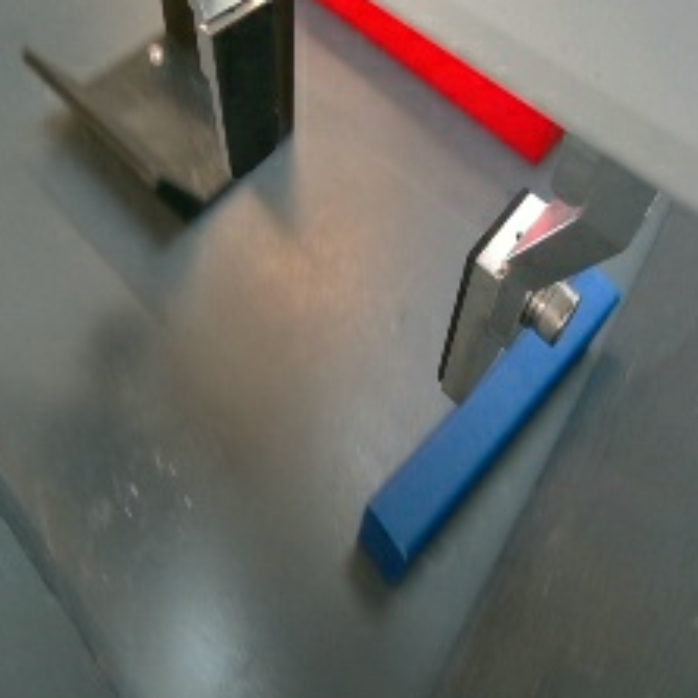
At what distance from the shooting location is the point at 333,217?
11.34 inches

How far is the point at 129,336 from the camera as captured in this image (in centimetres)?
24.0

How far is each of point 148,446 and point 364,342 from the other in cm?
11.1

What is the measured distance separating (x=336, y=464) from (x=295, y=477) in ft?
0.062

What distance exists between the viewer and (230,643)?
18.6 cm

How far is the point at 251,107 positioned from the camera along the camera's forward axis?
158 mm

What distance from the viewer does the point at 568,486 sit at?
20.9cm

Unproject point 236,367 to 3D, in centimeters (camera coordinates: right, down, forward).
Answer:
(-5.6, 0.7, 23.9)

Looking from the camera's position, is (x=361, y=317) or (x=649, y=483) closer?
(x=649, y=483)

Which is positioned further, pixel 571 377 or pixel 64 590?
pixel 571 377

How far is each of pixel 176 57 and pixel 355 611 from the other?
0.957 ft

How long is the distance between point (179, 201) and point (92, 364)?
3.59 inches

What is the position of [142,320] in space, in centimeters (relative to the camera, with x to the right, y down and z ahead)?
(-10.6, -1.1, 24.5)

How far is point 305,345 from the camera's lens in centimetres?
24.8

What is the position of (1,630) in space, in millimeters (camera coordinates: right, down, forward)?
(-118, 72, 160)

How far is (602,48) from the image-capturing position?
0.064 metres

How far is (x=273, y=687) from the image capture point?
7.16 inches

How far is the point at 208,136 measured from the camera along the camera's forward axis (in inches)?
11.71

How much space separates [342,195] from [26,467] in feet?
0.650

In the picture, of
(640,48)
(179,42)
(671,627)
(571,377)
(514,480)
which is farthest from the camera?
(179,42)

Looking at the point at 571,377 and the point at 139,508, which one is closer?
the point at 139,508

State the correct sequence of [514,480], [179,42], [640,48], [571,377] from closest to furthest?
1. [640,48]
2. [514,480]
3. [571,377]
4. [179,42]

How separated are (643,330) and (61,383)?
0.938 feet
